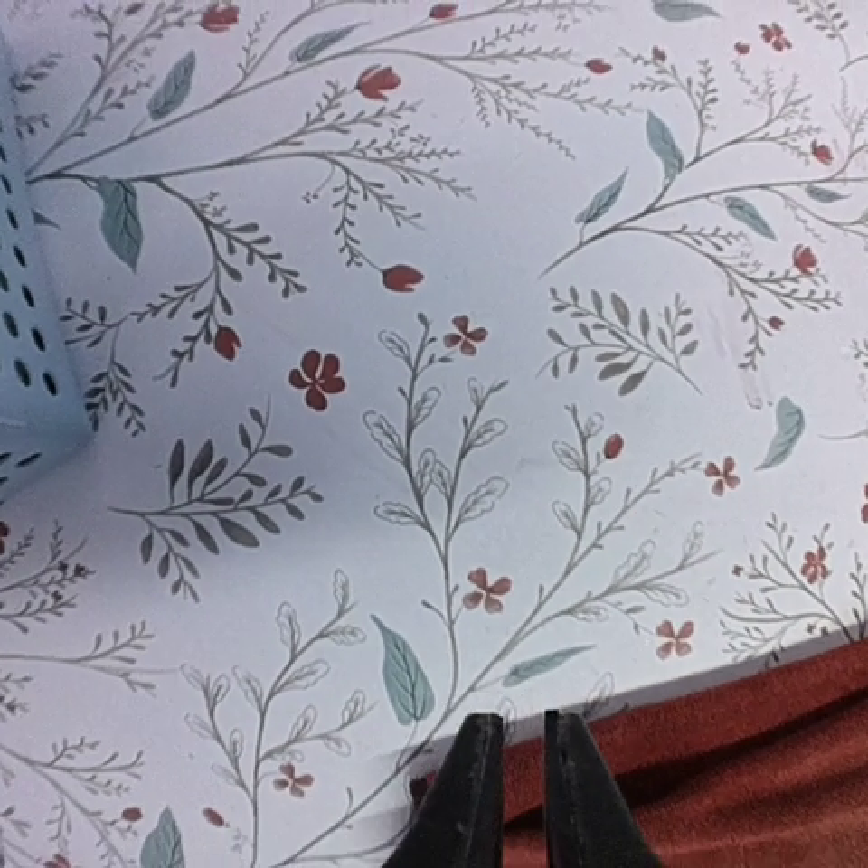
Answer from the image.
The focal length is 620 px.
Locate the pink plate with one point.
There isn't a pink plate in this view.
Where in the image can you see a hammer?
I can't tell, because I don't see any hammer.
